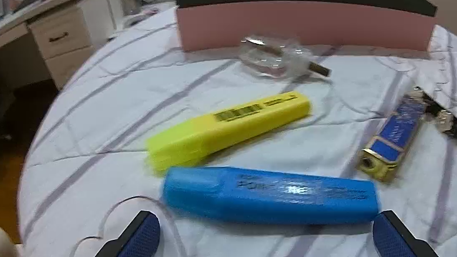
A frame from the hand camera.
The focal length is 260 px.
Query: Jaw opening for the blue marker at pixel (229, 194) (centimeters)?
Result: approximately 2.3 centimeters
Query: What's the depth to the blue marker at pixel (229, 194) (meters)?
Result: approximately 0.107 meters
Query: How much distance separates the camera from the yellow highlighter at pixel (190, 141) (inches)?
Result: approximately 5.2 inches
